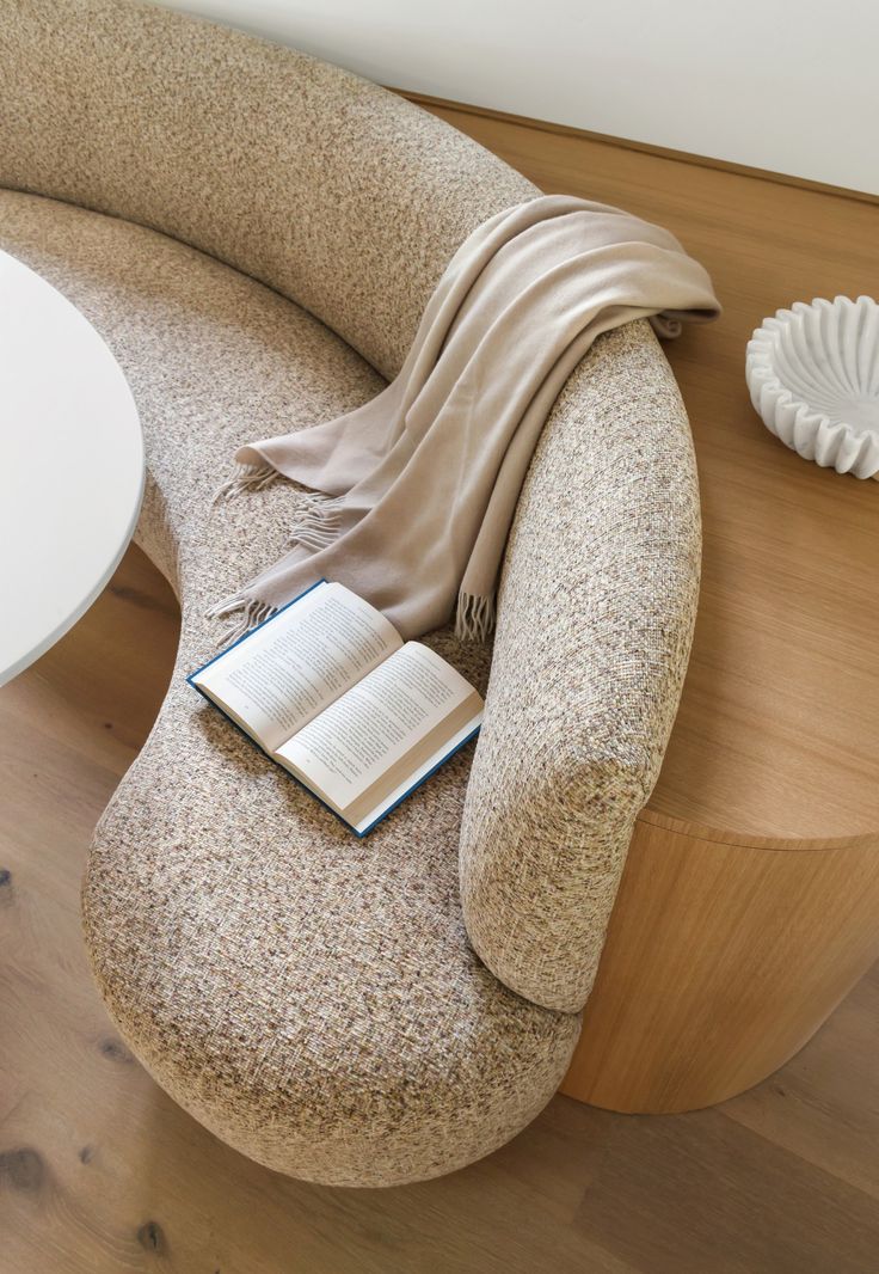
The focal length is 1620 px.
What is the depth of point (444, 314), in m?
2.33
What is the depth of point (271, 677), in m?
2.11
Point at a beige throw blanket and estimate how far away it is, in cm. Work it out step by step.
Location: (463, 417)
Edges: (231, 638), (632, 218)
Size in the image = √((632 − 231)² + (638 − 218)²) = 581 px
Actual size ≈ 81.3 cm
Depth = focal length × actual size / size in the image = 1620 × 81.3 / 581 = 226.7 cm
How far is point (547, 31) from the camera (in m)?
2.61
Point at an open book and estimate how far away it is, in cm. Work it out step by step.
Location: (343, 702)
Edges: (228, 649), (450, 753)
Size in the image = √((450 − 228)² + (753 − 649)²) = 245 px
Actual size ≈ 31.8 cm
Depth = focal length × actual size / size in the image = 1620 × 31.8 / 245 = 210.3 cm
